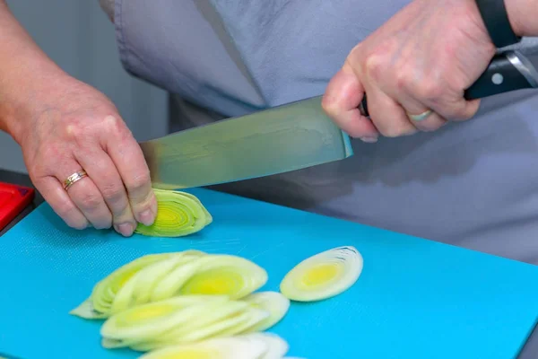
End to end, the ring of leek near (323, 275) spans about 65 millimetres.
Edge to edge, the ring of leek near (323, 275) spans 34 millimetres.
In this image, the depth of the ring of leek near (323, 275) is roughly 884 millimetres.
